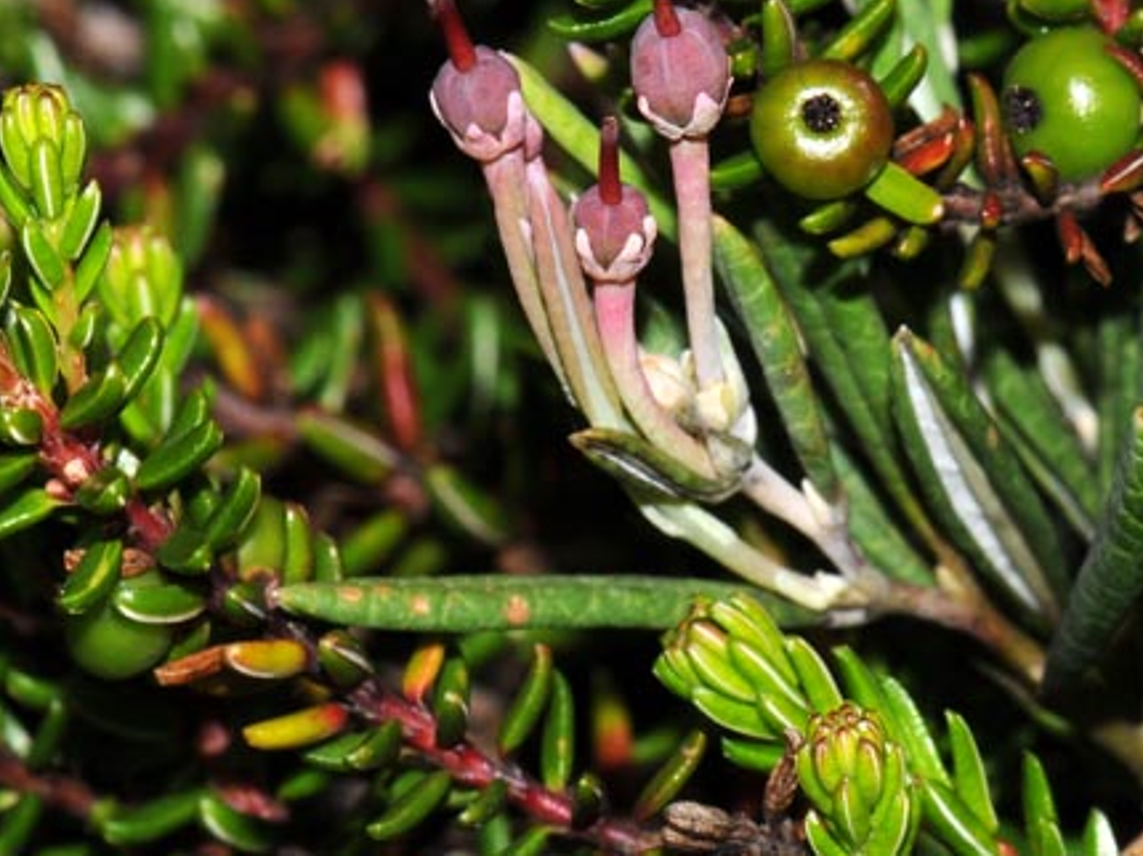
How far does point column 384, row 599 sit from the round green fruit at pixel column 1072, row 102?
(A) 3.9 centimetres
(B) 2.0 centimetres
(A)
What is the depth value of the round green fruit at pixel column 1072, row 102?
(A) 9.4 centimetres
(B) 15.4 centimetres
(B)
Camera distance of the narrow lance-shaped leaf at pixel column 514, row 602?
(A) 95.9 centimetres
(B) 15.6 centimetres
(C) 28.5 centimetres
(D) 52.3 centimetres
(B)
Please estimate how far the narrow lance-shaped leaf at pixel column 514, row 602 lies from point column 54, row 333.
2.5 centimetres
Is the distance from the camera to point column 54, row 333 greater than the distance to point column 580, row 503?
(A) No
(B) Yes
(A)
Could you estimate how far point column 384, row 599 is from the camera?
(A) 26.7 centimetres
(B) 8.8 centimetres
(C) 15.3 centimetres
(C)
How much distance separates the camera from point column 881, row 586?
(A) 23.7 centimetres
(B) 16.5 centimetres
(B)
